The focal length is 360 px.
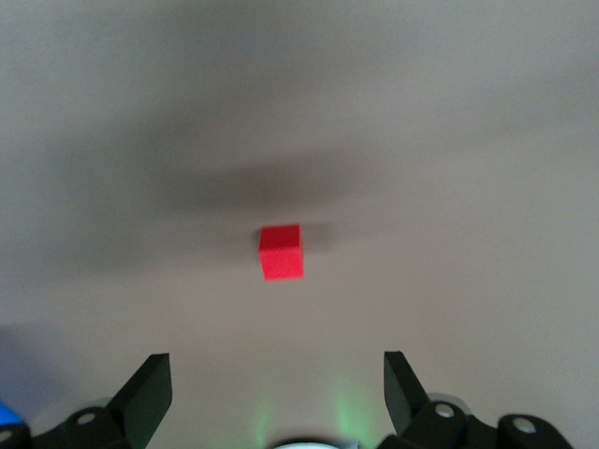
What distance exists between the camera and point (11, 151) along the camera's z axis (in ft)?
0.931

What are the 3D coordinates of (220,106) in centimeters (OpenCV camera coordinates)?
(-5.9, -8.7, 26.3)

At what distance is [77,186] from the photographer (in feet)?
0.993

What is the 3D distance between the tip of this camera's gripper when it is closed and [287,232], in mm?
166

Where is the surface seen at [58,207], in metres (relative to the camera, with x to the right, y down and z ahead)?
(-0.214, -0.017, 0.315)

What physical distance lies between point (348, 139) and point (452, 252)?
0.156 m

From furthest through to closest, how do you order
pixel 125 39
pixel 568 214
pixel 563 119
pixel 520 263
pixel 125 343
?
pixel 125 343
pixel 520 263
pixel 568 214
pixel 563 119
pixel 125 39

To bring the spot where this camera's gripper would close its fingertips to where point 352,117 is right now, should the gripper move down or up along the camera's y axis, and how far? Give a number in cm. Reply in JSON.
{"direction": "up", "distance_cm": 14.0}

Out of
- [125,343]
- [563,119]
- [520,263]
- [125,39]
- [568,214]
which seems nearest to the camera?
[125,39]

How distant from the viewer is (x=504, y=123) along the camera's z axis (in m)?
0.269

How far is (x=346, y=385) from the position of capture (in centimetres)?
48.4

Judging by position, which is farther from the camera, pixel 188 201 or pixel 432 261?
pixel 432 261

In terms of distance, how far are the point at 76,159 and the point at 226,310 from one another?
20.6cm

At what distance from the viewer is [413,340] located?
426mm

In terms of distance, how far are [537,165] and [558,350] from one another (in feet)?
0.908

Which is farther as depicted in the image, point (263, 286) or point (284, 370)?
point (284, 370)

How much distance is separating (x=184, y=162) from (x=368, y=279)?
20.6 cm

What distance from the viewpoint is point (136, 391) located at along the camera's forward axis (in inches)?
4.67

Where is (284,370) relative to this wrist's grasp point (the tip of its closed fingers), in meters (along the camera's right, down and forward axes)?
(-0.012, 0.126, 0.300)

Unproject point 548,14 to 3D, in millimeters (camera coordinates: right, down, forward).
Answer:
(156, -134, 227)

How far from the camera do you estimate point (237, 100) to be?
0.260 metres

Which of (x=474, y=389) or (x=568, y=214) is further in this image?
(x=474, y=389)

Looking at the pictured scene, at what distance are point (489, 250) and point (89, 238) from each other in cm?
37.8

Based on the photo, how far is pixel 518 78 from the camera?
25.0cm

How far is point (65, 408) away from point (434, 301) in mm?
535

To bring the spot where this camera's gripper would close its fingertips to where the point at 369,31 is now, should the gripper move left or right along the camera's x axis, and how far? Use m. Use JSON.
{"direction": "right", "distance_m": 0.054}

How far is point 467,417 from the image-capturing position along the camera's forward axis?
101mm
